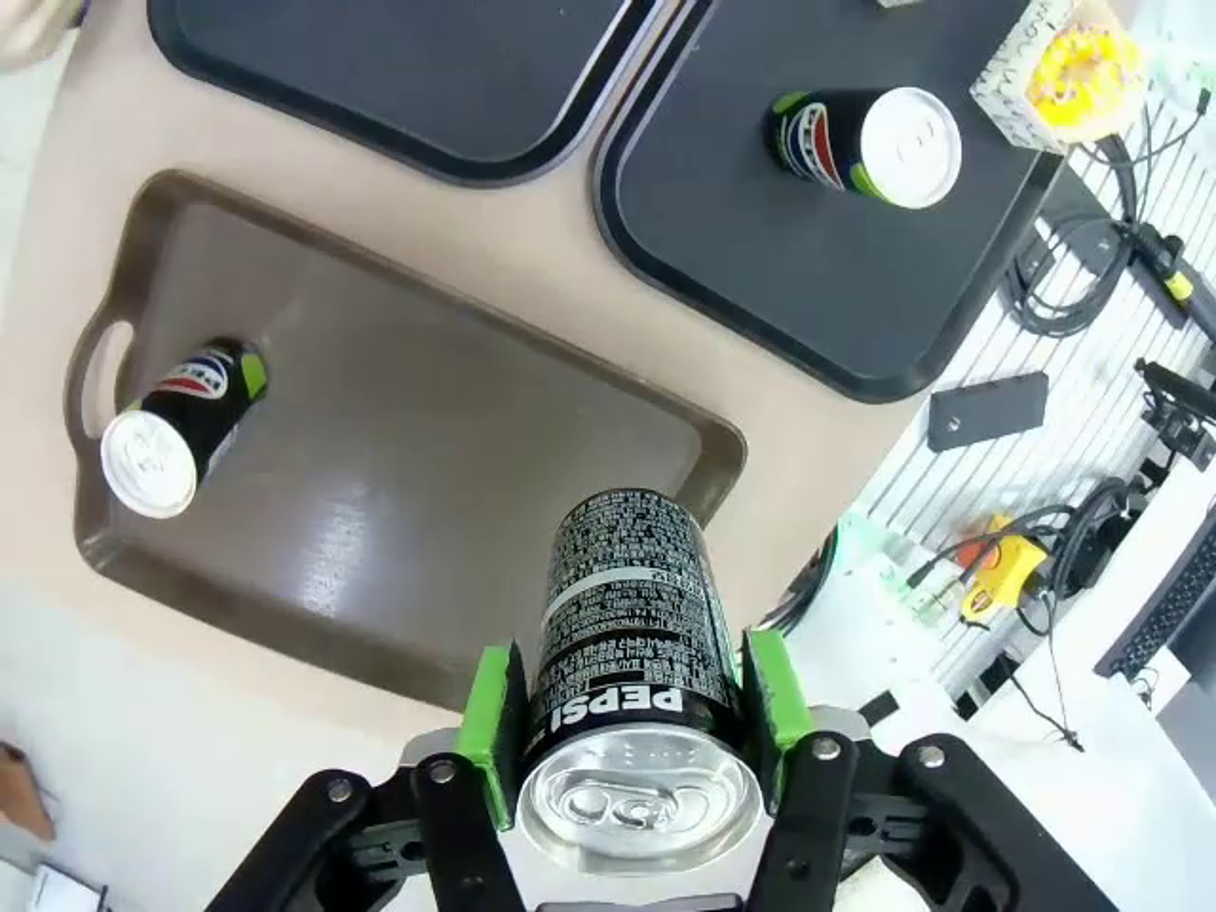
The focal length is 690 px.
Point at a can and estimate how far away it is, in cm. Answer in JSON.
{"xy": [639, 787], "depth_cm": 11.6}
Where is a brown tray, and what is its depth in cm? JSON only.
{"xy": [369, 532], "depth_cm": 42.7}
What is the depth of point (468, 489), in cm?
42.2
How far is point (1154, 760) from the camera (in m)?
0.539
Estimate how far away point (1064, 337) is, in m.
0.593
